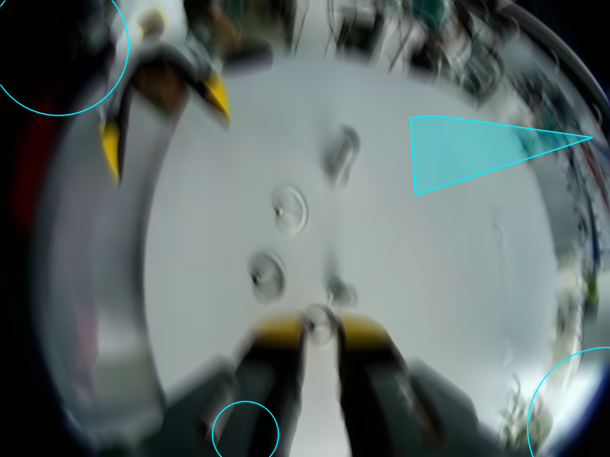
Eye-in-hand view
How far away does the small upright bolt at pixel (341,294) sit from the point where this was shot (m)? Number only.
0.176
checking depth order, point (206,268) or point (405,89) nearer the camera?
point (206,268)
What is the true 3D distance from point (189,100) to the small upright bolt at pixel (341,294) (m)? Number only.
0.396
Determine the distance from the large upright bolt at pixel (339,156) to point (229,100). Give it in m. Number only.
0.226
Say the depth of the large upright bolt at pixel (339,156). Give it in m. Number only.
0.203
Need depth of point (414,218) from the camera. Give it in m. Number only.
0.248
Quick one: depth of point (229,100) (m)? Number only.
0.263
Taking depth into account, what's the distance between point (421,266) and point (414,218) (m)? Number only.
0.064
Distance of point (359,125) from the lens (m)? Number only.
0.281
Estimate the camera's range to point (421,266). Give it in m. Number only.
0.231
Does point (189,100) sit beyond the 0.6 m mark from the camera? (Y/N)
N
